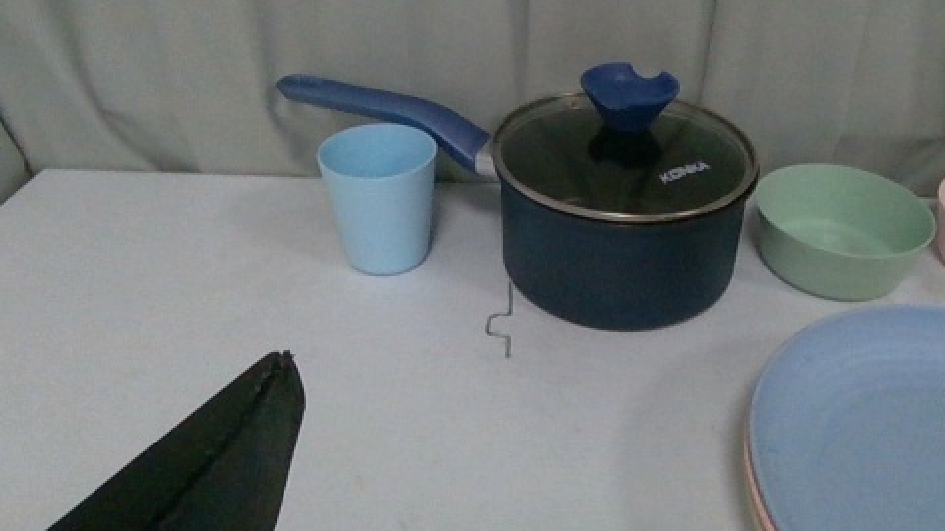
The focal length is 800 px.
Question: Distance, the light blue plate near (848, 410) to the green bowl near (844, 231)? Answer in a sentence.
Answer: Measured in 3D, the distance from the light blue plate near (848, 410) to the green bowl near (844, 231) is 20.1 centimeters.

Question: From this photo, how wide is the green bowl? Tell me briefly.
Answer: The green bowl is approximately 11.5 centimeters in width.

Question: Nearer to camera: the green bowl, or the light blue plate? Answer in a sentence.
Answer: For the green bowl versus the light blue plate, closer to the camera is the light blue plate.

